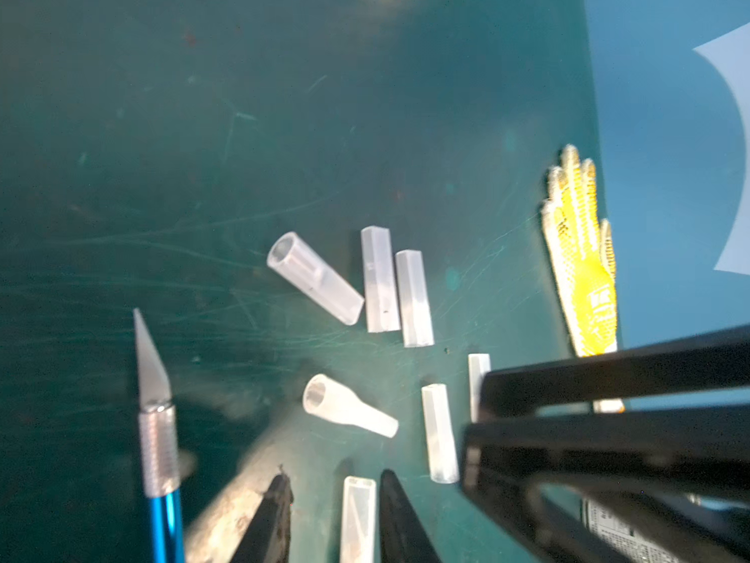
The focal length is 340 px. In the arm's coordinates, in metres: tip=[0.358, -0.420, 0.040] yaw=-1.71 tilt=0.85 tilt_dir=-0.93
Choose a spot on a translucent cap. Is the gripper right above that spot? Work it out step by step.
Translucent cap: pixel (359, 518)
Where the gripper would land: (295, 446)
Offset right in the image: about 0.026 m
Offset up in the image: about -0.029 m
Image right, in the arm's axes = (cos(yaw), sin(yaw)) = (cos(-1.71), sin(-1.71)) = (-0.139, -0.990)
Image up, in the arm's axes = (-sin(yaw), cos(yaw)) = (0.990, -0.139)
Move = offset right * image right + offset up * image up = 0.026 * (-0.139, -0.990) + (-0.029) * (0.990, -0.139) = (-0.032, -0.022) m
New position = tip + move = (0.358, -0.420) + (-0.032, -0.022) = (0.326, -0.442) m
Distance to move = sqrt((-0.032)^2 + (-0.022)^2) = 0.039 m
Lined up (within 0.02 m)? 0.039 >= 0.02, so no
